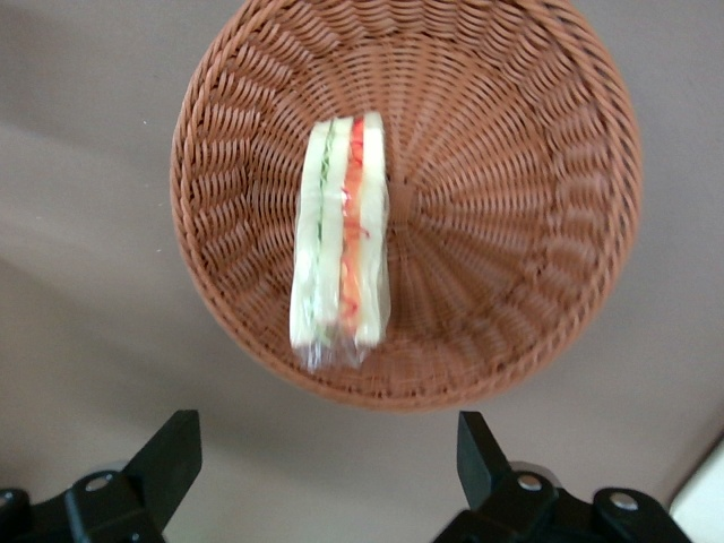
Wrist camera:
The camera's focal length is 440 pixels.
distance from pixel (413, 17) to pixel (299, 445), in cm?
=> 35.8
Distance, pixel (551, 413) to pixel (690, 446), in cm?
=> 11.9
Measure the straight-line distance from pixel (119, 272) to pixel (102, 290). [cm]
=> 2.5
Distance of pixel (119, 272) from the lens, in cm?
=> 36.6
